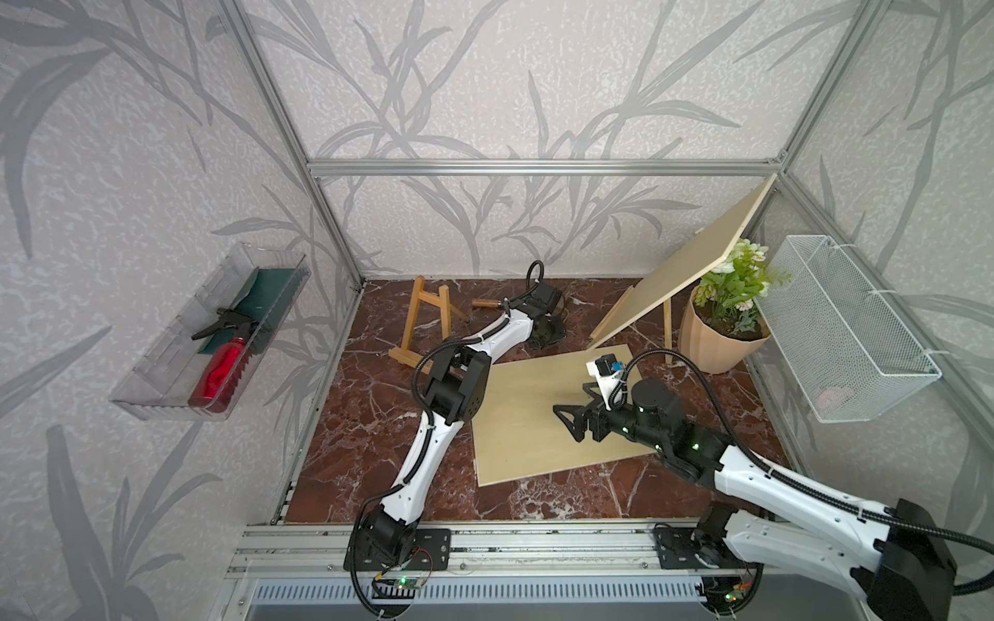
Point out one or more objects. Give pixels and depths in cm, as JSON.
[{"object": "beige ribbed flower pot", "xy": [714, 337], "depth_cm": 86.9}, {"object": "green white-flowered plant", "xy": [734, 289], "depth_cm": 84.0}]
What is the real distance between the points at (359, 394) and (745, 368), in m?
1.019
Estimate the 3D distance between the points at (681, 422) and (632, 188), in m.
0.679
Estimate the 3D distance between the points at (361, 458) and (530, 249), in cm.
73.4
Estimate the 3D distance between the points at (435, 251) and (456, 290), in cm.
14.1
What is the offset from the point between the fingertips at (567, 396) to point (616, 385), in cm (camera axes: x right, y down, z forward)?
7.4, -4.1, -10.0
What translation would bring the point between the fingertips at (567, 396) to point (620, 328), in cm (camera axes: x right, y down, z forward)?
12.5, -13.1, 7.0
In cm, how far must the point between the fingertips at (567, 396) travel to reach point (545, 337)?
21.4
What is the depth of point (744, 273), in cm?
84.3
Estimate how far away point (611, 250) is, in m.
1.206
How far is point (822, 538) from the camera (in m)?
0.471
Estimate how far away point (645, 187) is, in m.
1.034
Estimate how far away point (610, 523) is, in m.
0.794
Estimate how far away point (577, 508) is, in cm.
80.4
